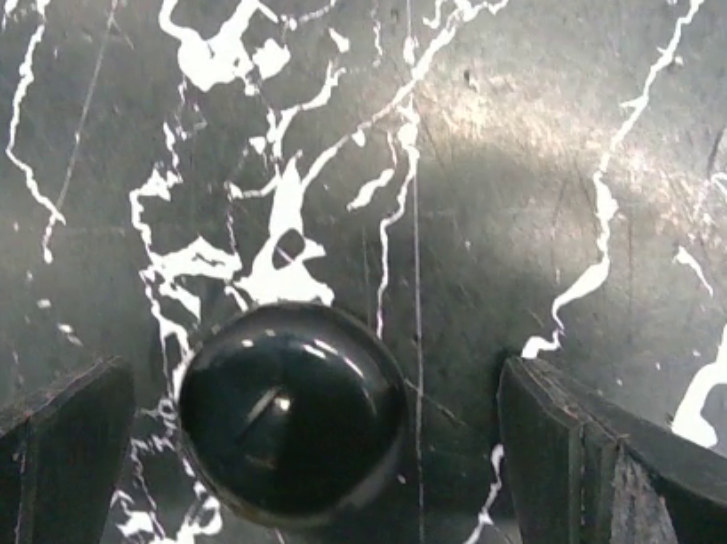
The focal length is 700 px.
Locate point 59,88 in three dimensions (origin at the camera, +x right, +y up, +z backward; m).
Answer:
(-0.069, 0.042, -0.159)

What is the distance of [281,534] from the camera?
0.164 meters

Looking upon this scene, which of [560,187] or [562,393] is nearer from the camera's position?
[562,393]

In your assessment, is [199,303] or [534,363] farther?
[199,303]

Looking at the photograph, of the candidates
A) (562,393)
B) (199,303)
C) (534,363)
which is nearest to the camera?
(562,393)

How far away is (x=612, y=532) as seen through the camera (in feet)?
0.290

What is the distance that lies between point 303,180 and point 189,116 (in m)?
0.029

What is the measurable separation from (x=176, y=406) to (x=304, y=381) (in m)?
0.043

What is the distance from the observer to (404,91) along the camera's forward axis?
0.493 feet

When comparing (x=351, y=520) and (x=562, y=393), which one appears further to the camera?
(x=351, y=520)

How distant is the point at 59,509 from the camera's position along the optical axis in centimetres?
10.7

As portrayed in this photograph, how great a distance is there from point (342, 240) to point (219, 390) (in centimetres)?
4.2

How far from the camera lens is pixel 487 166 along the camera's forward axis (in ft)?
0.491

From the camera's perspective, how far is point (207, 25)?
0.504ft

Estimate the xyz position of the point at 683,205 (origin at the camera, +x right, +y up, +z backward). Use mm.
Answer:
(66, 14, -146)

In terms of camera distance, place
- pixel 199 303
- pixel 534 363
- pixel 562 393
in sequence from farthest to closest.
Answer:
pixel 199 303
pixel 534 363
pixel 562 393

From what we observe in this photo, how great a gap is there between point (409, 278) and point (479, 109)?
0.127 ft

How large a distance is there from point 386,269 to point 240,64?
5.5 cm

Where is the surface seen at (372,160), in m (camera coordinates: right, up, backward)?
(0.002, 0.024, -0.152)

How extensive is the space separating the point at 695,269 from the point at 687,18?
0.051 m

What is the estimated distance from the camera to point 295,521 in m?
0.144

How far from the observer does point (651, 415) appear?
0.151 meters

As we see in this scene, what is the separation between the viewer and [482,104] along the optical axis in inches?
5.85
